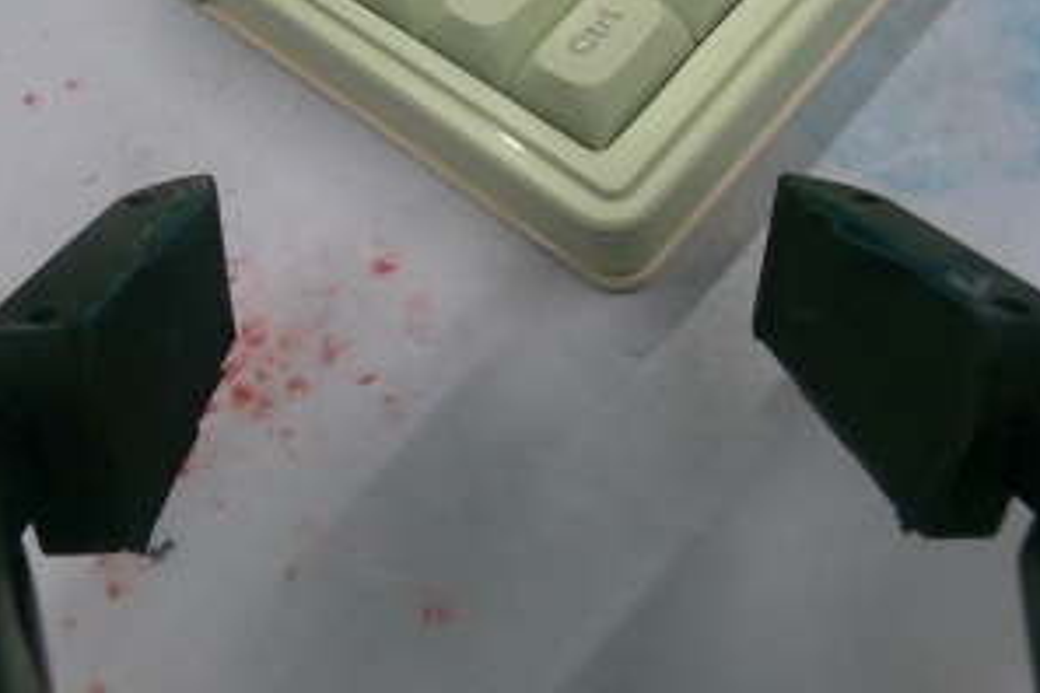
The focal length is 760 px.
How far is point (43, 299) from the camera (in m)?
0.074
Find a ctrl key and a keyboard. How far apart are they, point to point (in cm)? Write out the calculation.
Ctrl key: at (618, 47), depth: about 10.7 cm
Keyboard: at (576, 15), depth: about 11.2 cm
Difference in the image plane: about 0.8 cm
Depth difference = 11.2 - 10.7 = 0.5 cm
Straight-line distance = sqrt(difference in the image plane^2 + depth difference^2) = sqrt(0.8^2 + 0.5^2) = 0.9 cm
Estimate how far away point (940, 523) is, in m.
0.076
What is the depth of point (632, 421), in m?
0.114
